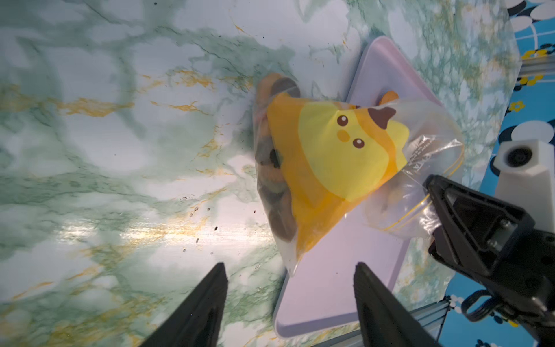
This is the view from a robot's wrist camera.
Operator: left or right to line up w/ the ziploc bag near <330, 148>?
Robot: right
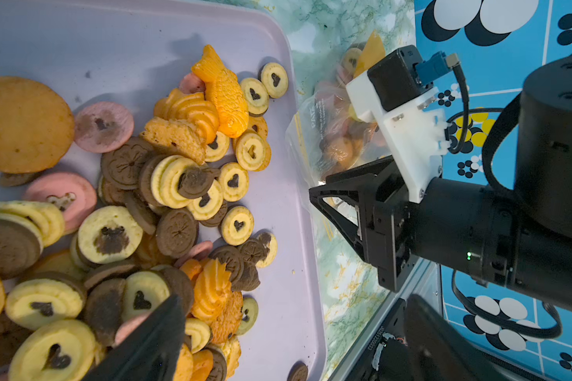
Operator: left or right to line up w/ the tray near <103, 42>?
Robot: left
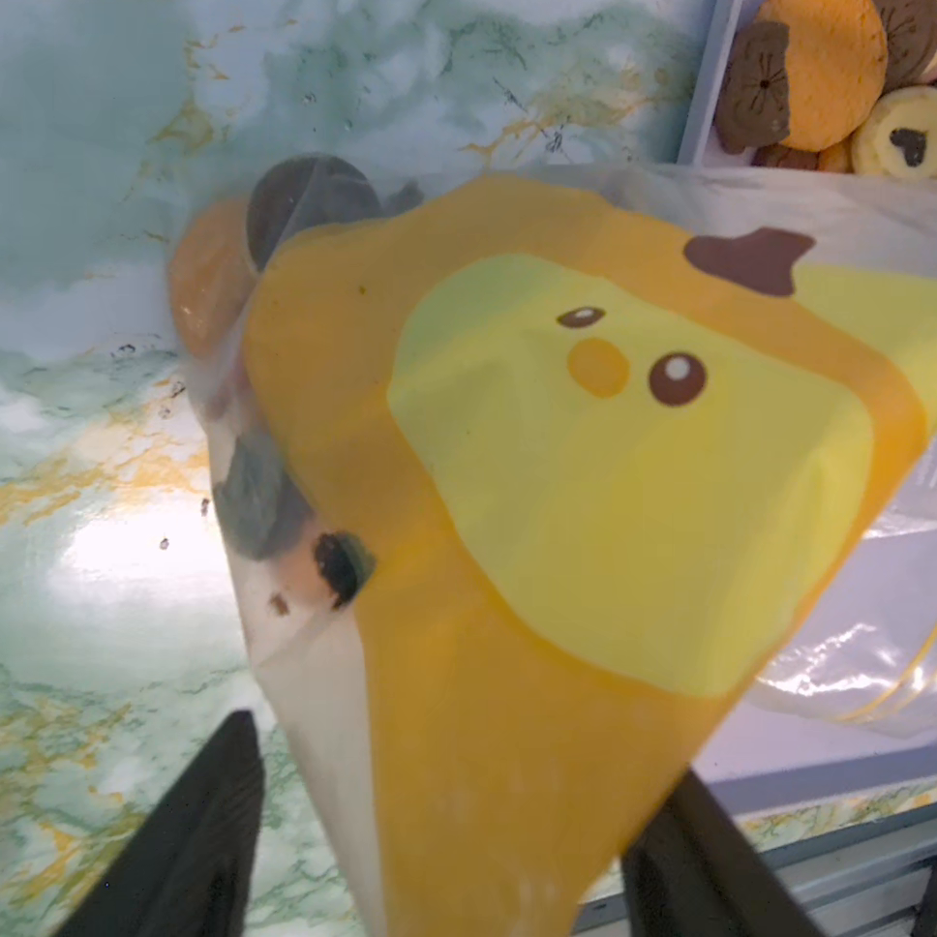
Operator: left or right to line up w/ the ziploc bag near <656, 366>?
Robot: right
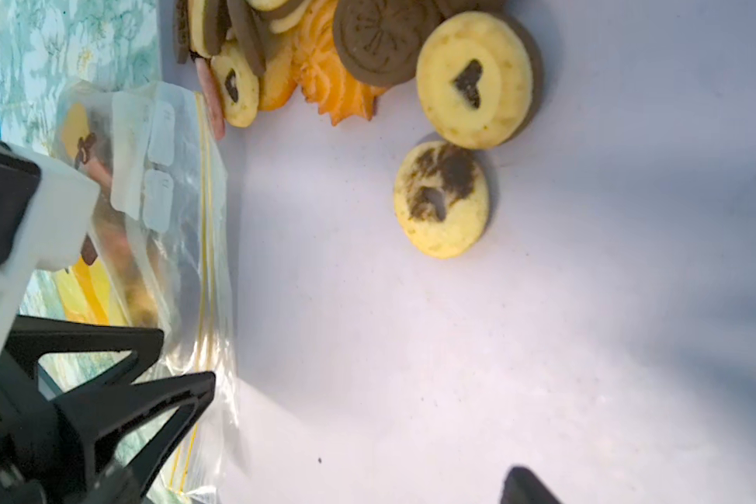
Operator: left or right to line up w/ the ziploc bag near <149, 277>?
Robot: left
